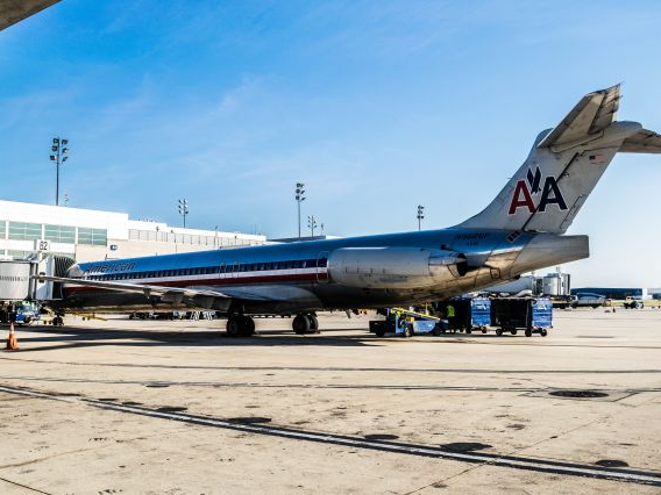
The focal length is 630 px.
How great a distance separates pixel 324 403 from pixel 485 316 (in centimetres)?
2223

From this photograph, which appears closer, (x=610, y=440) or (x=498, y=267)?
(x=610, y=440)

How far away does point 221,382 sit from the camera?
39.0 feet

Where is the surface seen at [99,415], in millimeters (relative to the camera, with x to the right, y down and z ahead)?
(-3140, 2288, 8608)

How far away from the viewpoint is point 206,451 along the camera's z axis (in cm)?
648

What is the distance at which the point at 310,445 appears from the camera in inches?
263

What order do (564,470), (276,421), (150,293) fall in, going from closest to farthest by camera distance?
(564,470)
(276,421)
(150,293)

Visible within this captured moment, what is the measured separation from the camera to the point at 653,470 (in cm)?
550

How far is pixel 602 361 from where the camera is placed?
15.3 m

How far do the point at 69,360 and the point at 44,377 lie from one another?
149 inches

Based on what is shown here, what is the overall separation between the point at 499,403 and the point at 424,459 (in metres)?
3.50

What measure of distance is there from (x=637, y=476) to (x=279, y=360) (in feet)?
37.7

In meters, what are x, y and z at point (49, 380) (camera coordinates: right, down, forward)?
(-5.53, 2.63, 12.49)

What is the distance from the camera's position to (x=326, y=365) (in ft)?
48.8

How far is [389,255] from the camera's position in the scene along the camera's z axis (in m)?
22.1

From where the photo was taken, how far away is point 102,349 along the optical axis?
20.8 metres

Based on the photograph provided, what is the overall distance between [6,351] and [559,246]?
17.5m

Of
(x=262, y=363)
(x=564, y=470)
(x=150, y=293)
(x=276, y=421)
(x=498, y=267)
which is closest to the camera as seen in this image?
(x=564, y=470)

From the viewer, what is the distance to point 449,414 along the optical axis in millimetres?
8351

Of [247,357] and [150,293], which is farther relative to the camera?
[150,293]

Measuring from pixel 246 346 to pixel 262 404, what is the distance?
12.1 m

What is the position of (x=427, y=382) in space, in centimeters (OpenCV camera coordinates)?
(180, 251, 1156)
